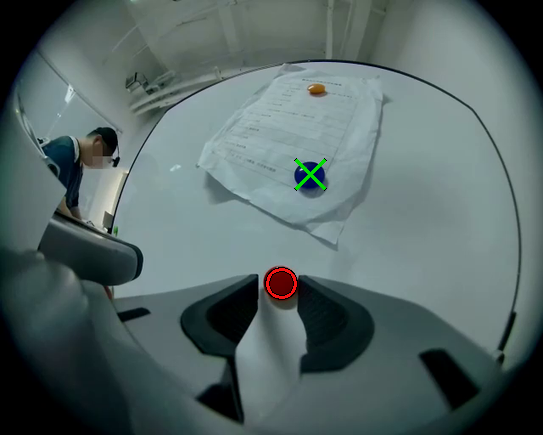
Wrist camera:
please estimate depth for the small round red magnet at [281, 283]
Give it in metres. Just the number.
0.112
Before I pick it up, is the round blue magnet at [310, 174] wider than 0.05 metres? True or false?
false
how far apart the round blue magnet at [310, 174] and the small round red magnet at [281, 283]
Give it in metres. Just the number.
0.106
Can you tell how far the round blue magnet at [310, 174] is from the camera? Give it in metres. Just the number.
0.115
